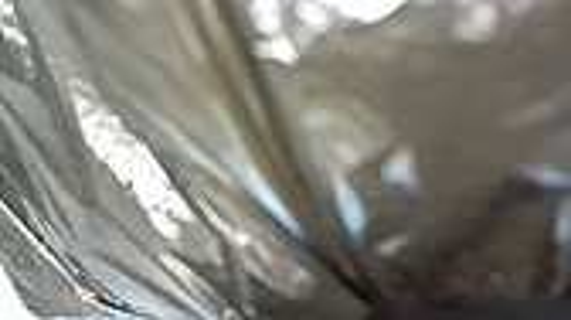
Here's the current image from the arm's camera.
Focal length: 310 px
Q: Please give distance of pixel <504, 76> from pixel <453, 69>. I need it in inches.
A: 0.4
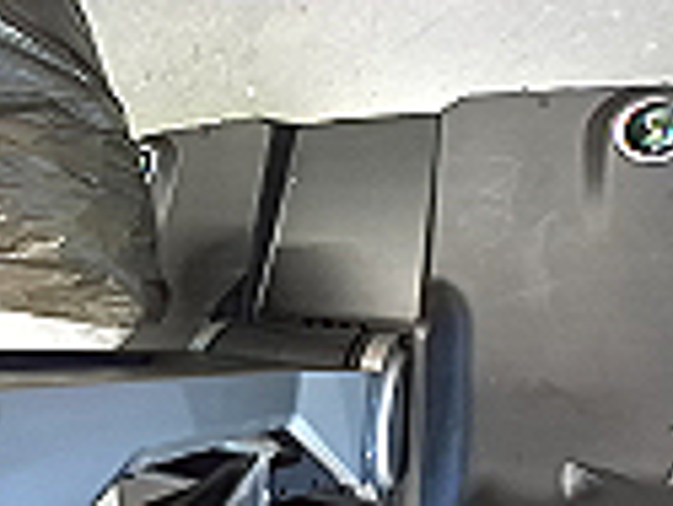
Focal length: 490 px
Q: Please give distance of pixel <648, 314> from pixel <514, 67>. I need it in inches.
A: 18.7
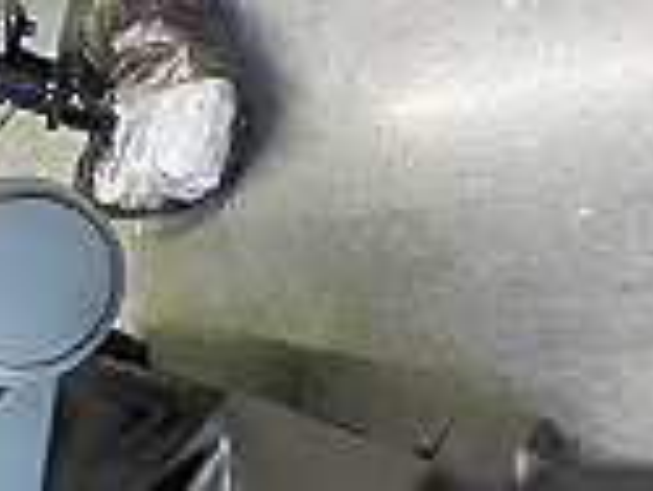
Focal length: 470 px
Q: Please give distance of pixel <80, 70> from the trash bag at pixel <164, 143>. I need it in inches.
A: 6.4
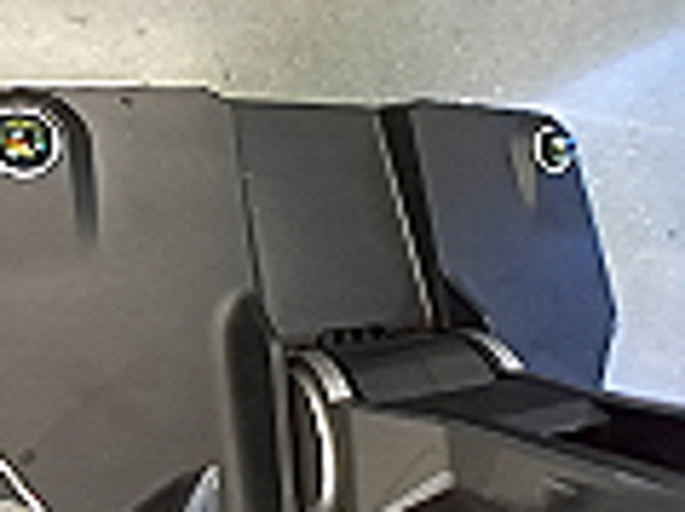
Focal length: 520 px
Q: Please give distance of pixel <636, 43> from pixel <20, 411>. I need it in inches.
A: 52.8
